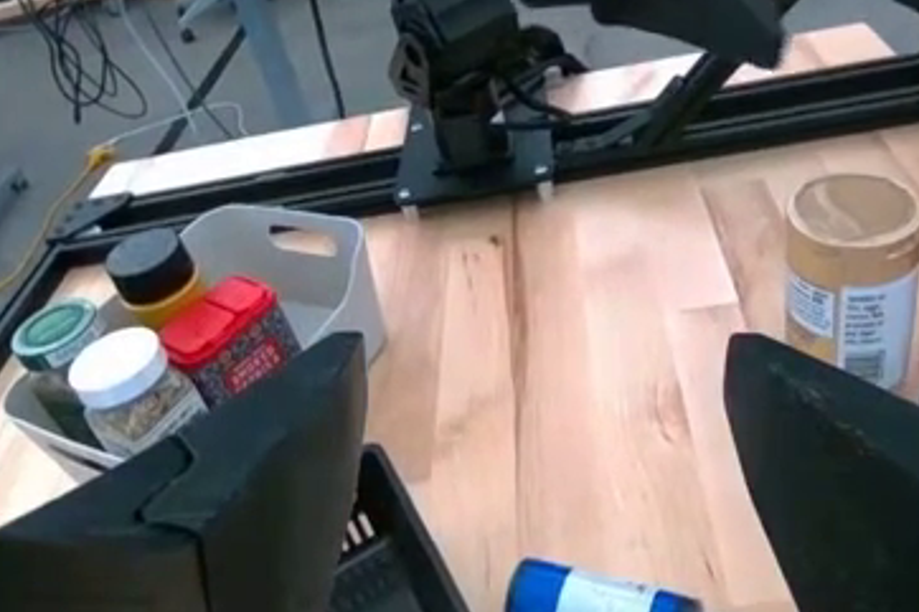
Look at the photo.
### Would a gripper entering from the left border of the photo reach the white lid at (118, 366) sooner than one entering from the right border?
Yes.

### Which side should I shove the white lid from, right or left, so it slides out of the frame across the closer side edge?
Right.

